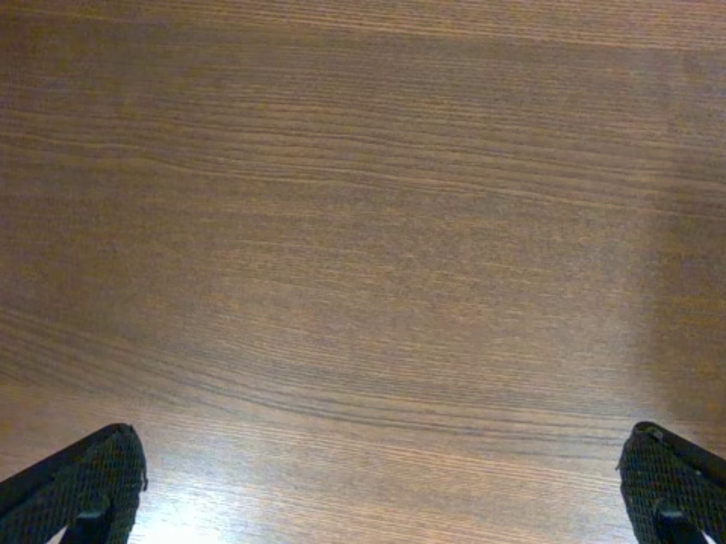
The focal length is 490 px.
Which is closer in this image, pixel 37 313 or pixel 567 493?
pixel 567 493

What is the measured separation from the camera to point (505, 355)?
0.323 meters

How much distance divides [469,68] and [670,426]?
269 millimetres

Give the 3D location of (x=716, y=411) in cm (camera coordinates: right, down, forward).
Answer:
(22.8, 9.0, 30.1)

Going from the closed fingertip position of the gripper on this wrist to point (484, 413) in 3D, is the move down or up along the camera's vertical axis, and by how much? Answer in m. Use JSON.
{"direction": "down", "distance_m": 0.061}

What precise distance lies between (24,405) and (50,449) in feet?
0.127

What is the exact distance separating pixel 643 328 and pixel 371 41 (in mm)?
262

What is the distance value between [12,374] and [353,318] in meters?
0.268

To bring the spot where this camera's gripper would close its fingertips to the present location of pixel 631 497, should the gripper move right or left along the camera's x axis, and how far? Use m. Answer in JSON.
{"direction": "right", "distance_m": 0.047}

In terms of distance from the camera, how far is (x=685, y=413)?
0.304 metres

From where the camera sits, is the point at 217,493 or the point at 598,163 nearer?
the point at 598,163

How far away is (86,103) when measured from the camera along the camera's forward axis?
0.369m

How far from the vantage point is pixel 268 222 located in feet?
1.140

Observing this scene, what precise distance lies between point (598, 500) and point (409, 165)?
25.7 centimetres

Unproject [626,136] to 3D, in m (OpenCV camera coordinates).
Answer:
(0.170, -0.087, 0.306)

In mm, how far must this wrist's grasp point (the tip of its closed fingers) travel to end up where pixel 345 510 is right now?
283

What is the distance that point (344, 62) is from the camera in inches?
13.21

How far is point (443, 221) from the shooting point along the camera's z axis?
0.327 metres

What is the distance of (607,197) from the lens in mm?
309

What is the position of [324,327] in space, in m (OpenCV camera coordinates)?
(-0.026, 0.038, 0.343)

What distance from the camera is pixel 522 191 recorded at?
318 millimetres

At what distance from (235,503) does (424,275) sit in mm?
214

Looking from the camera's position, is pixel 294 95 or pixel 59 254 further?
pixel 59 254

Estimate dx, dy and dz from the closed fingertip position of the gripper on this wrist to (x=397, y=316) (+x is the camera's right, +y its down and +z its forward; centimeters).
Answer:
(1.9, -0.4, 23.9)

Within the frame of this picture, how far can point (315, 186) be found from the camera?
0.341m
